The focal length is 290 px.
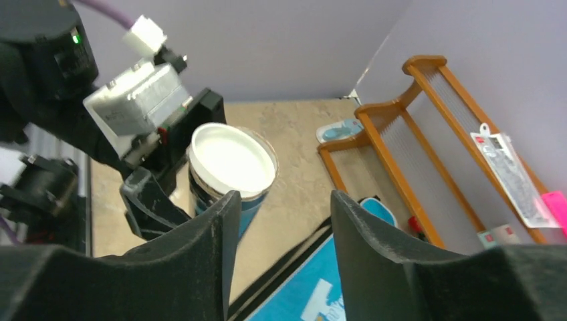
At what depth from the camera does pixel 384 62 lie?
0.808 metres

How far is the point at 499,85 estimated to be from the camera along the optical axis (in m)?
0.538

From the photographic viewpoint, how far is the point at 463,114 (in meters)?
0.552

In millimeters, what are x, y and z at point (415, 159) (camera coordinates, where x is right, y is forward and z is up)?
(303, 694, 14)

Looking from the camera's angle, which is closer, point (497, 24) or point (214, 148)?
point (214, 148)

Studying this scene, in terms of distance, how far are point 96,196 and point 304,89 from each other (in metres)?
0.592

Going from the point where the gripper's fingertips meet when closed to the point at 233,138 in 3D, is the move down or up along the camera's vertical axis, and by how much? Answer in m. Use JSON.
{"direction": "up", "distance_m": 0.036}

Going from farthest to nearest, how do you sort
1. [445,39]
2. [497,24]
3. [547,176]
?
[445,39] > [497,24] > [547,176]

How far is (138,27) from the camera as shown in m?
0.173

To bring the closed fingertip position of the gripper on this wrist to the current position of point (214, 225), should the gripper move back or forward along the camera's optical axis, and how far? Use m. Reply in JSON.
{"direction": "back", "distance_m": 0.053}

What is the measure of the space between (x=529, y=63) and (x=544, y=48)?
2.7cm

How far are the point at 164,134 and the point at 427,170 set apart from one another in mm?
607

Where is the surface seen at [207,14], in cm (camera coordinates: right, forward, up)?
(-16.3, 57.8, 30.3)

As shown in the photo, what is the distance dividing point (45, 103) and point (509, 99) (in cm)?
66.6

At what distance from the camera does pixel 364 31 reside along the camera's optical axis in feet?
2.445

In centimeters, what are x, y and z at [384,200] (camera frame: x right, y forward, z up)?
(24.3, 73.5, -9.0)

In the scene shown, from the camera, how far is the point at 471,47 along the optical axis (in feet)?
1.894

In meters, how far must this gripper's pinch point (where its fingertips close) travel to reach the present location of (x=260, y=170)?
0.072

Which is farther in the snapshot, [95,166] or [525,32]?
[95,166]

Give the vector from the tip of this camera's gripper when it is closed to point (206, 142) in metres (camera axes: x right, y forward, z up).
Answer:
(-0.057, 0.055, 0.031)

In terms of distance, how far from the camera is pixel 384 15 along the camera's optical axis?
0.716 metres

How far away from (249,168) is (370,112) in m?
0.508

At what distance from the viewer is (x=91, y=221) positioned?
1.713 ft

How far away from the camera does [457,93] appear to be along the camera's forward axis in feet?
1.863

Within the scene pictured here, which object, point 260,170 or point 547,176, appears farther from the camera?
point 547,176

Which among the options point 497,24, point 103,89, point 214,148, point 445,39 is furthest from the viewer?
point 445,39

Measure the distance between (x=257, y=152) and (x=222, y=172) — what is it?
0.128 feet
